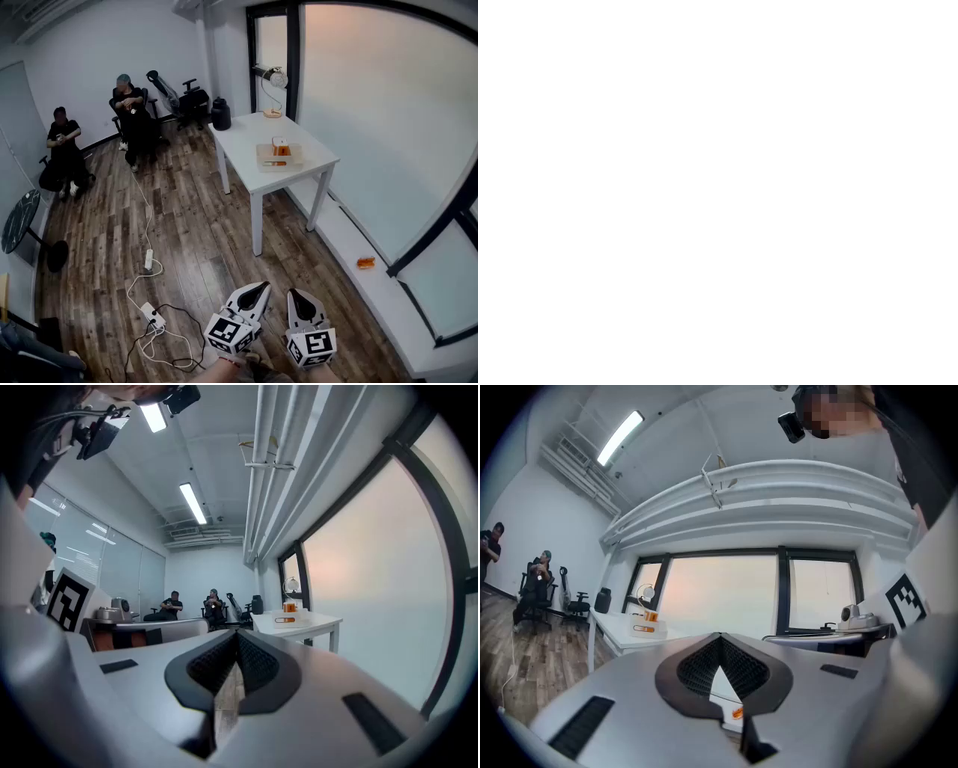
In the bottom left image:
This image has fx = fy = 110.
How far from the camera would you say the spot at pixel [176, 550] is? 3.71 m
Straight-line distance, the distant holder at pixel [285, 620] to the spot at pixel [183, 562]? 3.75 m
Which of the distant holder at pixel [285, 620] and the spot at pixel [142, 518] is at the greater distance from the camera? The spot at pixel [142, 518]
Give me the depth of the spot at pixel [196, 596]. 3.44 m
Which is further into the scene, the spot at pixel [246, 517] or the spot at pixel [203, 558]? The spot at pixel [203, 558]
